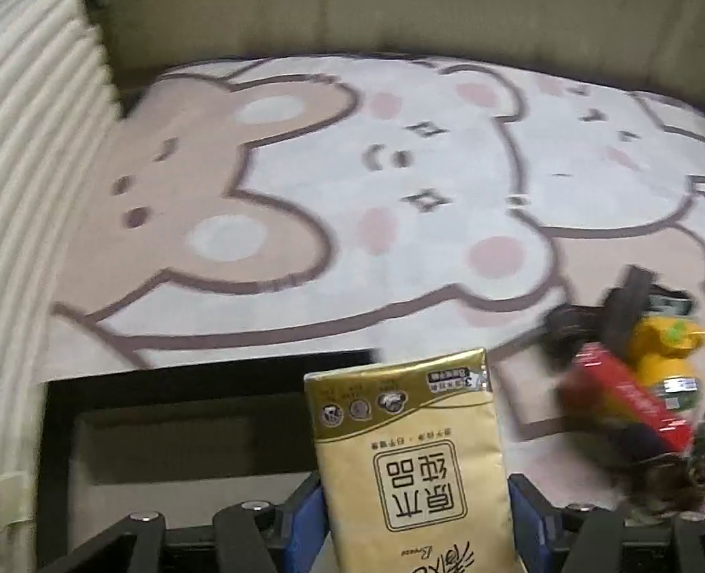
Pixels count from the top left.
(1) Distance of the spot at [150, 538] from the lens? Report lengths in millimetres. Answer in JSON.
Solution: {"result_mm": 86}
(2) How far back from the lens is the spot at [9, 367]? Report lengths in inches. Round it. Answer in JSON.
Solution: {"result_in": 12}
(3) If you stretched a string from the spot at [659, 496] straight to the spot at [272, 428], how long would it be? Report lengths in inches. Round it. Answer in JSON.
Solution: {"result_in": 11}
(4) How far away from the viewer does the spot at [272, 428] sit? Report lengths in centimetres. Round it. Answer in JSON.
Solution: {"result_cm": 31}
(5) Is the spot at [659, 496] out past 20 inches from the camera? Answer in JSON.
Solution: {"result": false}
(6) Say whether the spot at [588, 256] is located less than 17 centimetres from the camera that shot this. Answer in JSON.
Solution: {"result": false}
